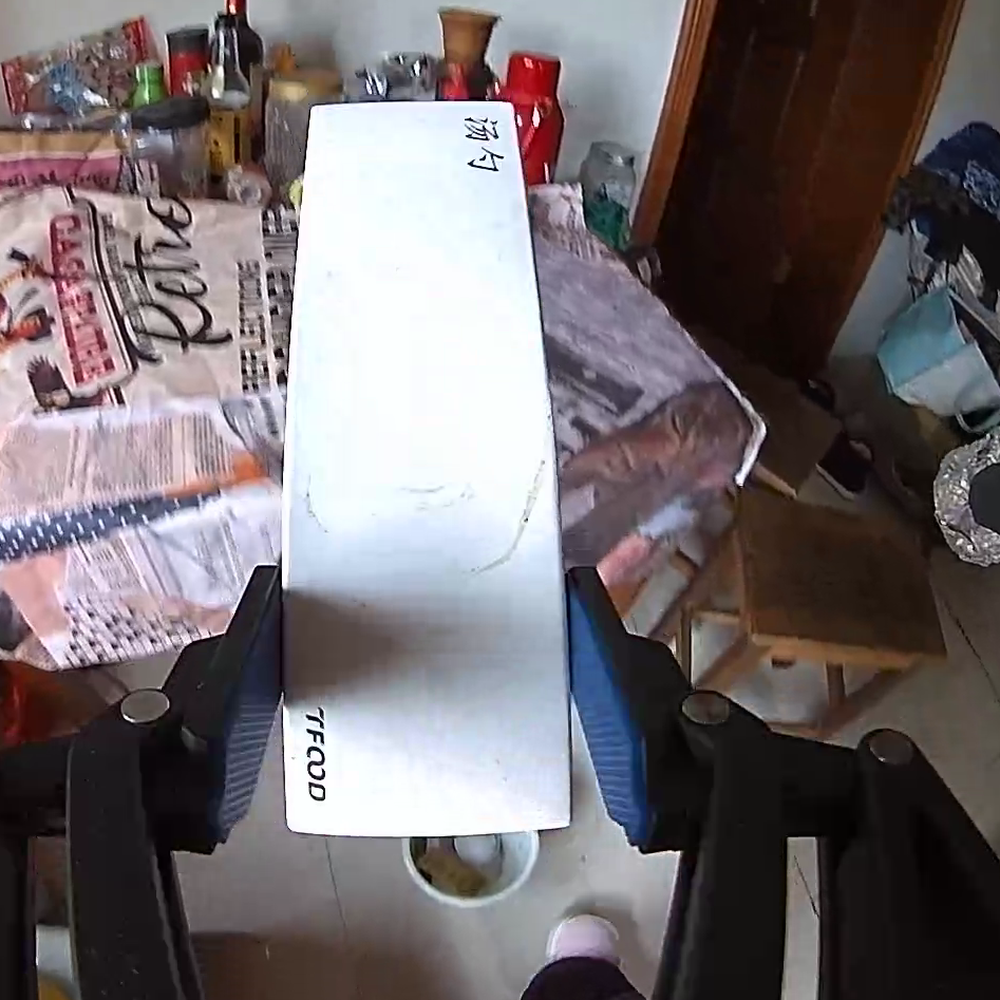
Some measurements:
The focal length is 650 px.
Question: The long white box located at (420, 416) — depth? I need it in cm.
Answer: 11.8 cm

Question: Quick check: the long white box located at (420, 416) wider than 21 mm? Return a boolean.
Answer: true

